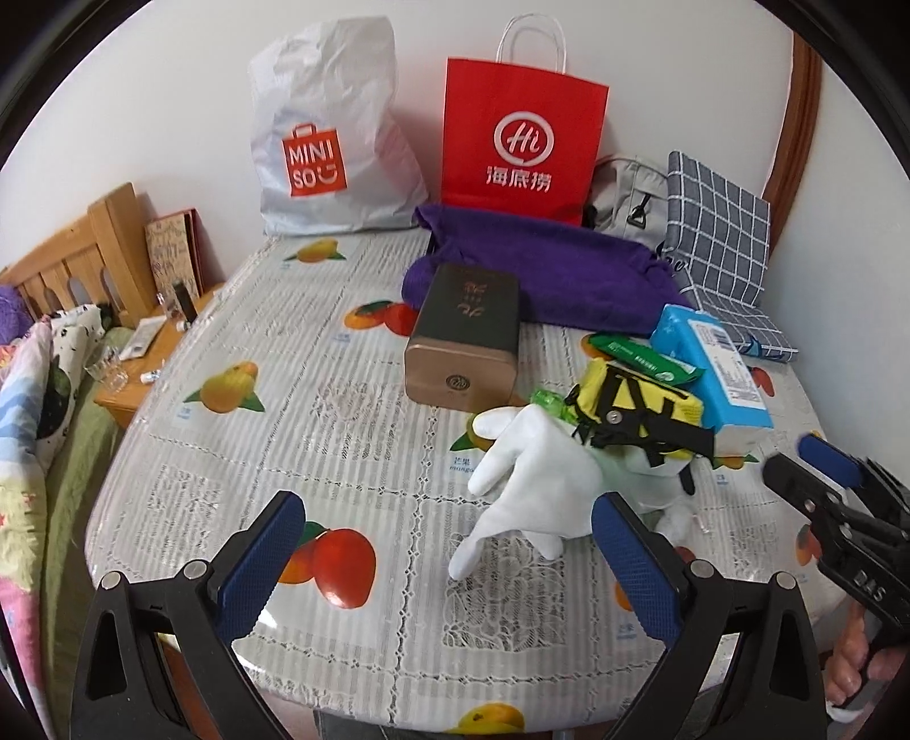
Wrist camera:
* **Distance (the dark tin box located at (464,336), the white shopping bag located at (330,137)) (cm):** 32.1
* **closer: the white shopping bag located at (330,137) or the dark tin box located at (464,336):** dark tin box
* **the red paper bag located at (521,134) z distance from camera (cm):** 38.3
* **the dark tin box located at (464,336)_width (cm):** 7.6
